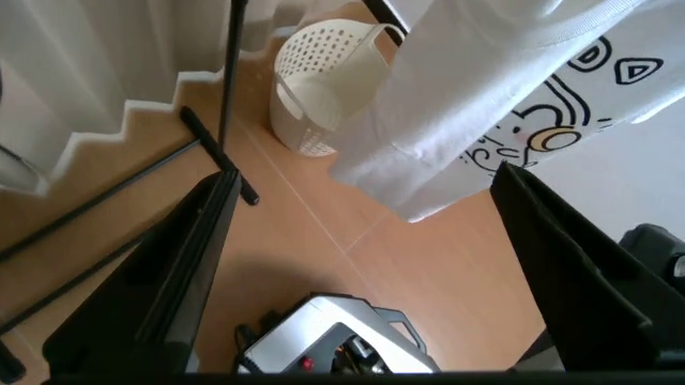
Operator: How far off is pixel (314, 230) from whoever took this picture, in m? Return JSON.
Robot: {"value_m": 1.21}
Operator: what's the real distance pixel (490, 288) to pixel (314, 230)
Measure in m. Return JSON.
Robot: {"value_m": 0.74}
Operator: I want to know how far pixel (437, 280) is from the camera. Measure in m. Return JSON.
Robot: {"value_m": 1.30}
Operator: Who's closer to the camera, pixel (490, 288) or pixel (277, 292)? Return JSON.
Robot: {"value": "pixel (277, 292)"}
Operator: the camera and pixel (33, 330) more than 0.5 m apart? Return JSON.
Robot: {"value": true}
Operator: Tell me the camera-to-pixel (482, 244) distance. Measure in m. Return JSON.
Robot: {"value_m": 1.41}
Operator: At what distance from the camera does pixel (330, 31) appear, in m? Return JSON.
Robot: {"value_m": 1.12}
